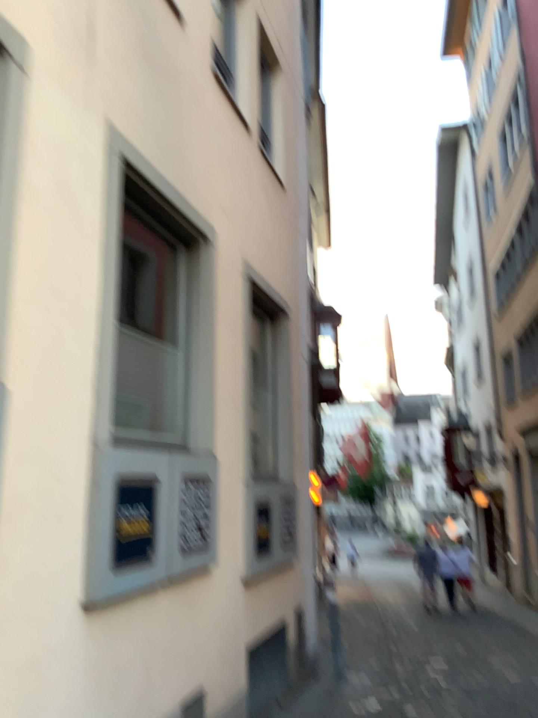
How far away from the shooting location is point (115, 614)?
9.52 feet

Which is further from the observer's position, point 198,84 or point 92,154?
point 198,84

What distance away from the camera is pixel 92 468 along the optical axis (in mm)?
2766

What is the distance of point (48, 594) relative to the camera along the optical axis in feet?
8.06

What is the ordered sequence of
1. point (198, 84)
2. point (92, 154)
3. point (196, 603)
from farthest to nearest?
point (198, 84), point (196, 603), point (92, 154)

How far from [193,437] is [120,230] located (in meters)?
1.44

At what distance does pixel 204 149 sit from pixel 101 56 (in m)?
1.38

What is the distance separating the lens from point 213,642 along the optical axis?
4012 mm

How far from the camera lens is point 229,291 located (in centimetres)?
469

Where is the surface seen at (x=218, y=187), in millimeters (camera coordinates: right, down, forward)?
(-385, -1275, 4637)

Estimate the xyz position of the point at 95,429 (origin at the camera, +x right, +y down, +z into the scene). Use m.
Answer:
(-0.82, 0.37, 2.81)

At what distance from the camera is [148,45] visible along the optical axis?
146 inches

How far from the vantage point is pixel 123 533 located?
116 inches

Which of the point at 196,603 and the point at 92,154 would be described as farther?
the point at 196,603

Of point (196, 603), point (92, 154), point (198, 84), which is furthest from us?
point (198, 84)

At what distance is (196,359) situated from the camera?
4.15 meters

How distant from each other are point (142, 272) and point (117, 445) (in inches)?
53.2

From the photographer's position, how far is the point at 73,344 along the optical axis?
2.74m

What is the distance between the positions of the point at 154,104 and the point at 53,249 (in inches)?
61.4

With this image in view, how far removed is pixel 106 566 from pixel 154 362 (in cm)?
147

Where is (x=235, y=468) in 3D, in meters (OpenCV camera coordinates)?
(-0.25, 0.90, 4.57)

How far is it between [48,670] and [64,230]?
188cm
